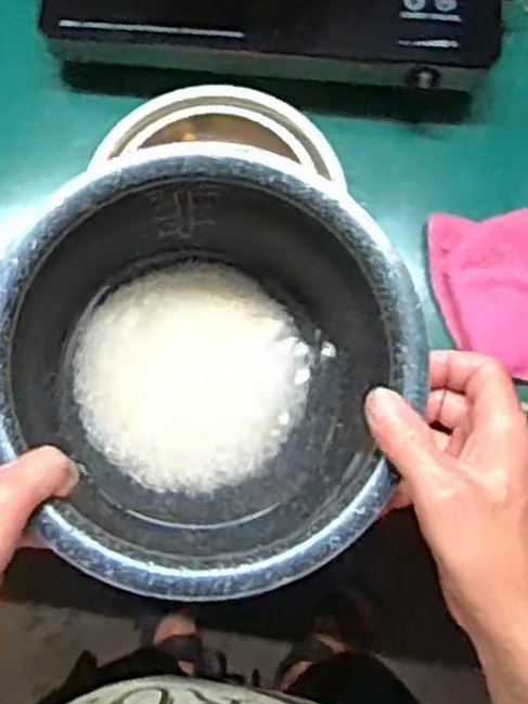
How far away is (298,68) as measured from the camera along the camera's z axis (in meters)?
0.748

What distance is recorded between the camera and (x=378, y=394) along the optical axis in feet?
1.332

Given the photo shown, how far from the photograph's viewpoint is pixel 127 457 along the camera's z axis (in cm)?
52.1

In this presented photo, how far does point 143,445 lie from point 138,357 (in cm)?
5.6

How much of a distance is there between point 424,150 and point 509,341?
0.667 feet

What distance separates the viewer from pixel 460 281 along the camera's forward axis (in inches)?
26.65

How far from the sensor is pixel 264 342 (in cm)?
53.9

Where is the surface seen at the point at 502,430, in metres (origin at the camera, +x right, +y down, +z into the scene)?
(0.110, 0.035, 0.395)

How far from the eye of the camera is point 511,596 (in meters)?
0.370

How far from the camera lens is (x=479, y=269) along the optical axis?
68.0 cm

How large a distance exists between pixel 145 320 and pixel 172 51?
0.327 meters

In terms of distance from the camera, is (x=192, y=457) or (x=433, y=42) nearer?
(x=192, y=457)

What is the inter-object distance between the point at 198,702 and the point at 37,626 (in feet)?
3.507

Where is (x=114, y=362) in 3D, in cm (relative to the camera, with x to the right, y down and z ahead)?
(-9.7, 0.5, 52.6)

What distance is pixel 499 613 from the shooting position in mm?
369

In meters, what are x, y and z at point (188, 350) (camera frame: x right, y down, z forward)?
(-0.051, -0.003, 0.537)

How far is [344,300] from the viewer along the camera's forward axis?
53.1 centimetres

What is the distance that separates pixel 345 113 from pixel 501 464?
474 millimetres

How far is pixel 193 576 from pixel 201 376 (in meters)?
0.163
